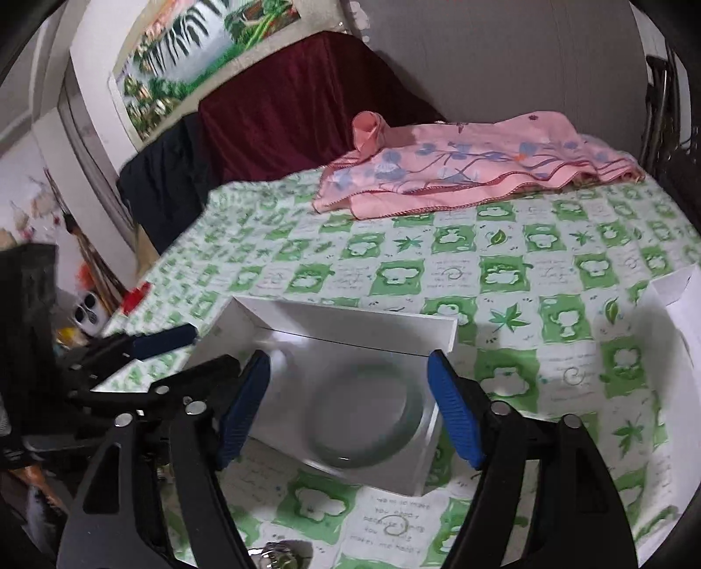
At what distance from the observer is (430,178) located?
1.036 ft

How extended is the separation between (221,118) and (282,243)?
450 millimetres

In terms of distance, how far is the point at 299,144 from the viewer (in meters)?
0.508

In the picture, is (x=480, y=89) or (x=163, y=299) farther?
(x=480, y=89)

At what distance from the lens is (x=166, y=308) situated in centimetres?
34.3

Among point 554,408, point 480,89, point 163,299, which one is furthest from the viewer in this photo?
point 480,89

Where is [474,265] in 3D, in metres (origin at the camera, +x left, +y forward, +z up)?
(-0.110, 0.217, 0.019)

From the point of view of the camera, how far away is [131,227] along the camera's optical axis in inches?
76.20

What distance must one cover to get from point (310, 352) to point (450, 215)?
206 millimetres

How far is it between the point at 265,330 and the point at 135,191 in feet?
3.324

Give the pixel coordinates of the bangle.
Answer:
(372, 416)

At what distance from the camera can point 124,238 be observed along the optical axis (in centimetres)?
194.7

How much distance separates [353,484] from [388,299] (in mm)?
147

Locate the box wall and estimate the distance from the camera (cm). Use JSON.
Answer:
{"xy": [350, 324], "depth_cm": 17.7}

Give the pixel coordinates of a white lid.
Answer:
[674,302]

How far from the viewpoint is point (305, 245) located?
0.325 metres

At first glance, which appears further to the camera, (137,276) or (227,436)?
(137,276)

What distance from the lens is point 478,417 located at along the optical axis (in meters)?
0.070

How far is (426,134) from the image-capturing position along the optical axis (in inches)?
19.40

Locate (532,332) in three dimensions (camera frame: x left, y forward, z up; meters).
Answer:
(-0.128, 0.155, -0.032)
